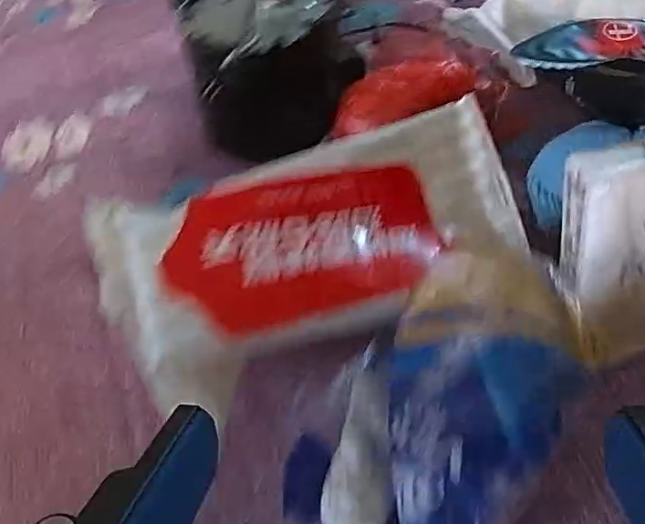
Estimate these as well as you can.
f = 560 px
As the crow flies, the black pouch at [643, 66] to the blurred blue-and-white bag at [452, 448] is 11 cm.
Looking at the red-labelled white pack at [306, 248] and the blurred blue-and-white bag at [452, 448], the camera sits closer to the blurred blue-and-white bag.
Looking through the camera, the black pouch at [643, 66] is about 12 cm away.
